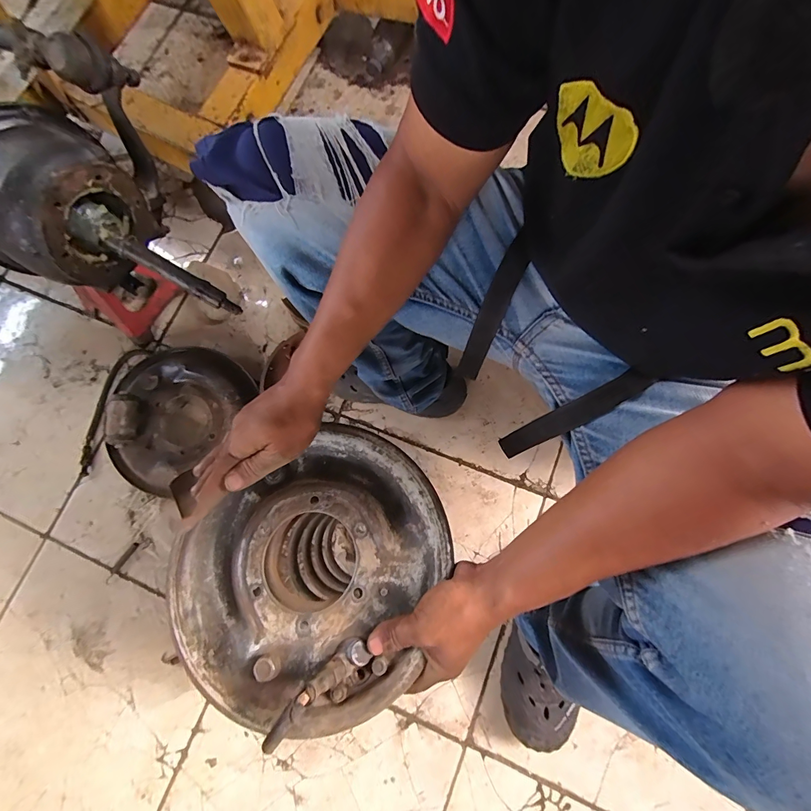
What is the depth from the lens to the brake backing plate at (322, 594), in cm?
36.6
